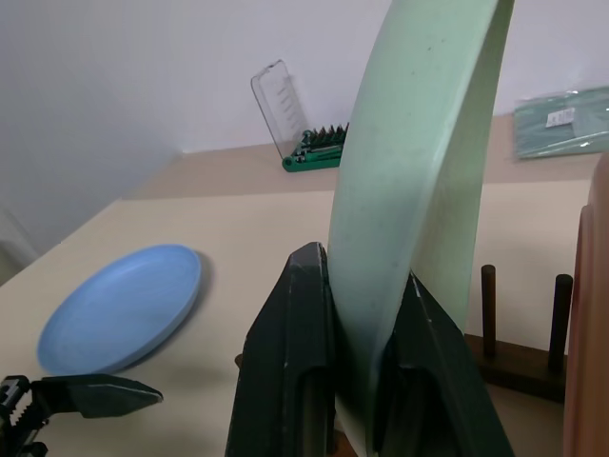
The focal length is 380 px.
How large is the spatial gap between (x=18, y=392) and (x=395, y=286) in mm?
257

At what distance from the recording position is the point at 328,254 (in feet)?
0.23

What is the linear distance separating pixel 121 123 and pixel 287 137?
46.6 cm

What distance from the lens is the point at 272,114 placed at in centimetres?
60.9

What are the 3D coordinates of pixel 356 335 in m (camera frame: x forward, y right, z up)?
(0.063, 0.010, -0.018)

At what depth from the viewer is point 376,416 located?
64 mm

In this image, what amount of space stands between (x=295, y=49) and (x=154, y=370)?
522 millimetres

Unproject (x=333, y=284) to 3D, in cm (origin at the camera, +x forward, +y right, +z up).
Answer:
(6.6, 0.6, -1.0)

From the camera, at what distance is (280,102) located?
2.098ft

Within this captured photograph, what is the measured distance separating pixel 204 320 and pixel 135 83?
2.072 feet

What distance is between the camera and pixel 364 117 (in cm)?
6.5

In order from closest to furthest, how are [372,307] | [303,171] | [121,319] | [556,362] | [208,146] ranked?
[372,307] → [556,362] → [121,319] → [303,171] → [208,146]

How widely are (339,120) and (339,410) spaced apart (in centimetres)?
63.9

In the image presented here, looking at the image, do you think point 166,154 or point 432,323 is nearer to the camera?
point 432,323

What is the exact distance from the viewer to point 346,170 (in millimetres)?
66

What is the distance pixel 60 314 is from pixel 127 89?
56.2cm

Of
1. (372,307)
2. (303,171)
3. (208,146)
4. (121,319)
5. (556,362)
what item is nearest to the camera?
(372,307)

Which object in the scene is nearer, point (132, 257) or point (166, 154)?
point (132, 257)

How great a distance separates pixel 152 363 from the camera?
359 mm

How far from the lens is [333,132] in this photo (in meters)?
0.65

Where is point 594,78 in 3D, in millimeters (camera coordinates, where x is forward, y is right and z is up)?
(478, 381, 194)

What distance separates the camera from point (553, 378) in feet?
0.72

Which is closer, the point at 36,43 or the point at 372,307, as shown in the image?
the point at 372,307
